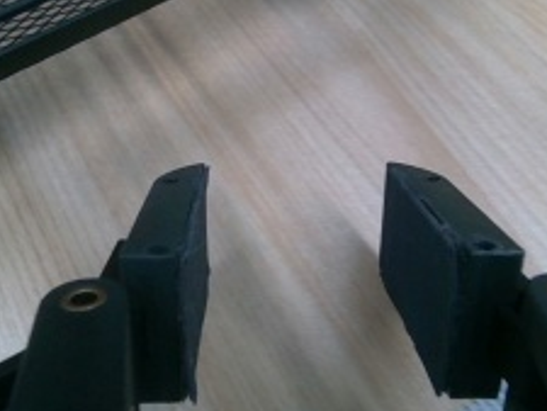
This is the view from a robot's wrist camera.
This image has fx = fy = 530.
Operator: What is the true 3D distance from point (455, 329) to point (57, 207)? Use cm.
Robot: That's roughly 8.8 centimeters.
Operator: Report the depth value at point (88, 156). Use cm.
Robot: Maybe 12.4 centimeters.
Operator: Point (409, 344) — depth? Use cm.
Robot: Looks like 10.4 centimeters.
Operator: Estimate how far from the lens point (455, 329) is. Use cm.
Robot: Its depth is about 7.1 centimeters.
Operator: Along the viewing direction, how far away is point (57, 207)? Use cm.
Robot: Roughly 11.7 centimeters.
Operator: From the camera, how far is point (450, 142)? Use cm.
Robot: 12.5 centimeters from the camera.
Operator: Do you think point (368, 409) or point (509, 183) is closer to the camera?
Robot: I'd say point (368, 409).
